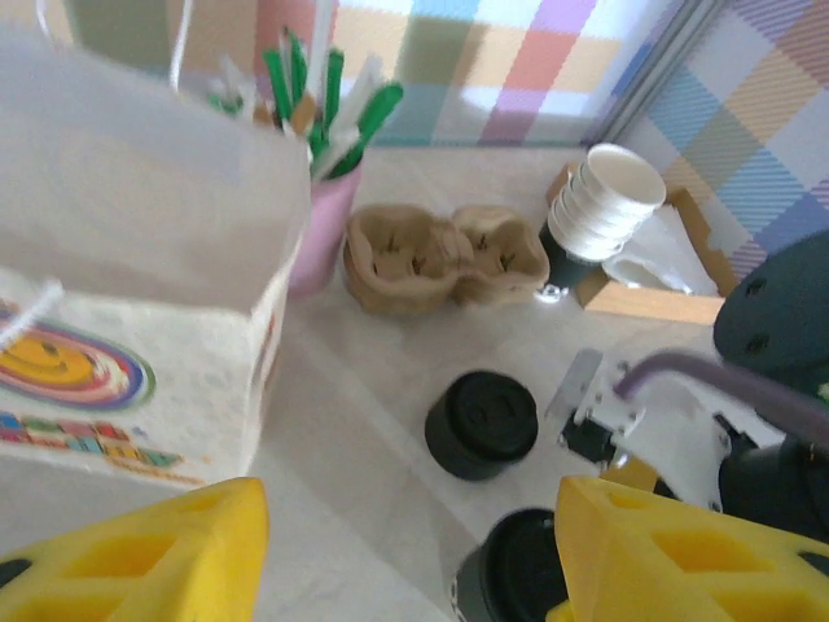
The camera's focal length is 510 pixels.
Relative to the photo, should the coffee at pixel x=523, y=577 be pushed down or up so it arrives at the white paper bag at pixel x=130, y=258?
Up
Horizontally in the image, is the white paper bag at pixel x=130, y=258 on the left or the right of the brown pulp cup carrier at pixel x=441, y=253?
Left
Taking the coffee at pixel x=523, y=577 as the reference point, is the white paper bag at pixel x=130, y=258 to the right or to the left in the picture?
Left
Does moving the coffee at pixel x=523, y=577 to where the brown pulp cup carrier at pixel x=441, y=253 is mean moving it farther from the camera or closer to the camera?
Farther
Which direction in the image, down or up, should the brown pulp cup carrier at pixel x=441, y=253 be moved toward the coffee at pixel x=523, y=577?
Down
